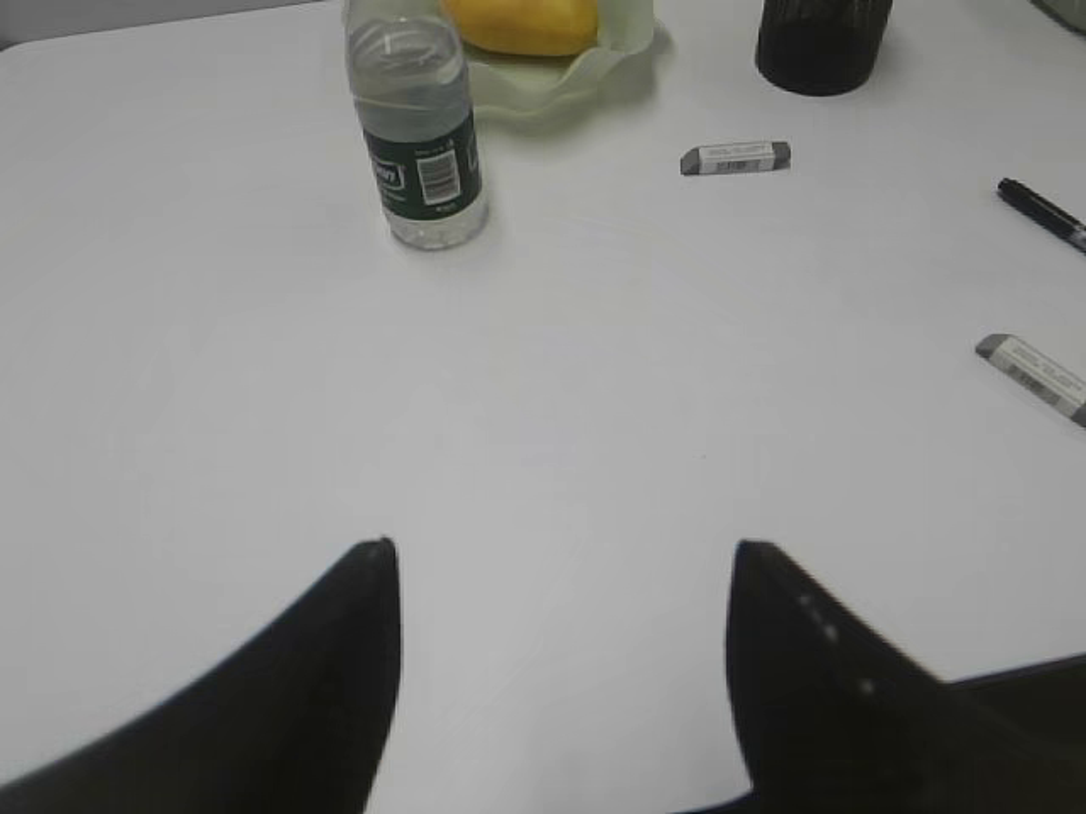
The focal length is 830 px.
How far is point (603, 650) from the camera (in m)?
0.343
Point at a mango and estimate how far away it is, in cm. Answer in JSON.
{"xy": [506, 26], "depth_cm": 55.7}
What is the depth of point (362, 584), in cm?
10.1
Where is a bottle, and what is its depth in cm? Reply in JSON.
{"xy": [404, 55], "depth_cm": 40.2}
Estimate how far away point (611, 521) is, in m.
0.377
